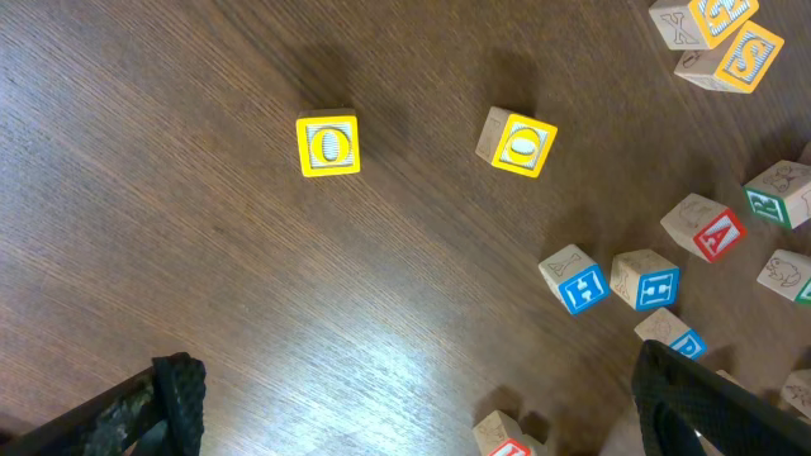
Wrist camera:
Which way does the pale square-edged wooden cube at (643, 271) travel if it's shoved inward, toward the photo's middle, left or right?

Left

Measuring each object's horizontal distance from the right edge of the image, which is closer, the yellow-faced wooden block at (327, 126) or the pale square-edged wooden cube at (643, 271)?

The pale square-edged wooden cube

